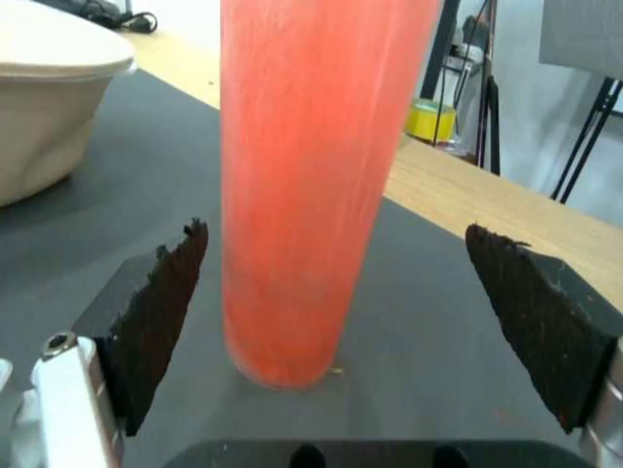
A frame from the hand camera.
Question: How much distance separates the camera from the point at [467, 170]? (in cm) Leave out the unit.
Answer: 46.8

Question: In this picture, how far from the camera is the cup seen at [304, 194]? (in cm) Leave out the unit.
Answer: 10.1

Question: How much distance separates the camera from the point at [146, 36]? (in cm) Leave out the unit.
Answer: 61.9

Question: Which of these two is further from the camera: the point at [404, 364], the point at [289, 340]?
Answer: point at [404, 364]

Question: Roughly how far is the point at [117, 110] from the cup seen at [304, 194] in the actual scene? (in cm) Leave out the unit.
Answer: 33.1

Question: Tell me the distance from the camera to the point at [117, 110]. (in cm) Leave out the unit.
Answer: 34.1

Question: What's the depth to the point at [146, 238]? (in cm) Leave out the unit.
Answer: 21.1

